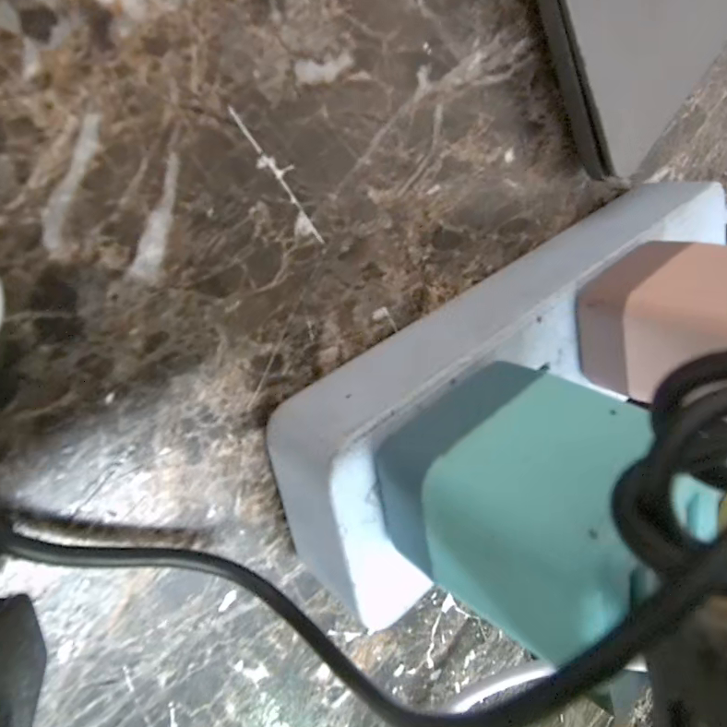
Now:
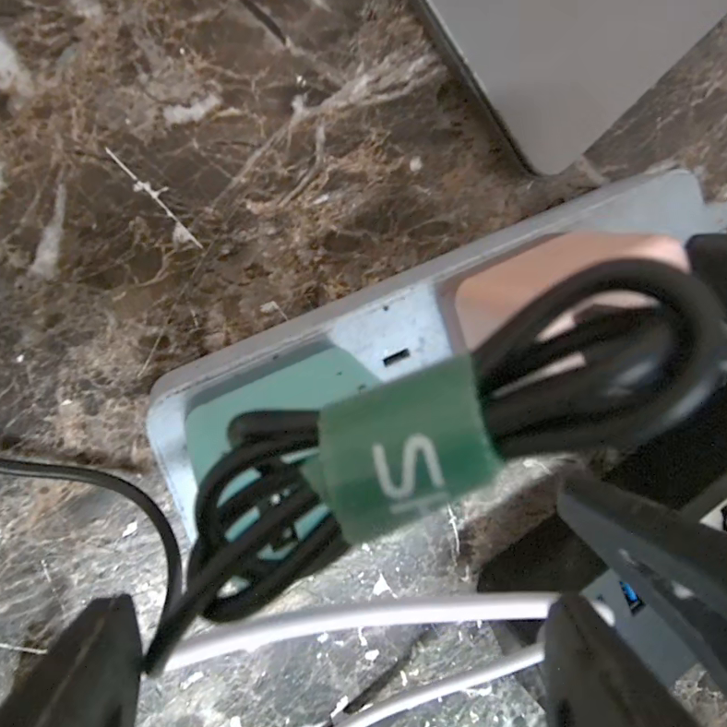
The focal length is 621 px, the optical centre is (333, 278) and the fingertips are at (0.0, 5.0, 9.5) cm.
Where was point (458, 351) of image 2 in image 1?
[586, 361]
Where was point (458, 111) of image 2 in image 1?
[544, 102]
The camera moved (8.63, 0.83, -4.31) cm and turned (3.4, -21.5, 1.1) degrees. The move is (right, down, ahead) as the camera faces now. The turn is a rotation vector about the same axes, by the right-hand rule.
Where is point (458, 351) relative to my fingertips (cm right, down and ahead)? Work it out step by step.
In image 1: (586, 361)
Lens distortion: small
With the camera's turn undone = (586, 361) rotated by (-3.4, 21.5, -1.1) degrees = (934, 419)
Parallax in x = 934 - 458 = 476 px
Pixels from centre = 934 - 333 = 601 px
Depth = (focal length * move right - pixels from centre * move ahead) / parallax = (621 * 8.63 - 601 * (-4.31)) / 476 = (5359.23 - (-2590.31)) / 476 = 7949.54 / 476 = 16.7 cm
Right of the camera ≈ 3.3 cm
Down from the camera ≈ 1.8 cm
Offset = (right, down, depth) - fingertips = (3.3, 1.8, 16.7) - (0.0, 5.0, 9.5) = (3.3, -3.2, 7.2) cm
If I closed now, would that point be between the fingertips? no
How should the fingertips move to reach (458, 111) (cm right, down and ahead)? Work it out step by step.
In image 1: (544, 102)
Lens distortion: small
With the camera's turn undone = (544, 102) rotated by (-3.4, 21.5, -1.1) degrees = (847, 98)
Parallax in x = 847 - 458 = 389 px
Pixels from centre = 847 - 333 = 514 px
Depth = (focal length * move right - pixels from centre * move ahead) / parallax = (621 * 8.63 - 514 * (-4.31)) / 389 = (5359.23 - (-2215.34)) / 389 = 7574.57 / 389 = 19.5 cm
Right of the camera ≈ 3.9 cm
Down from the camera ≈ -4.9 cm
Offset = (right, down, depth) - fingertips = (3.9, -4.9, 19.5) - (0.0, 5.0, 9.5) = (3.9, -9.9, 10.0) cm
If I closed now, would that point be between the fingertips? no
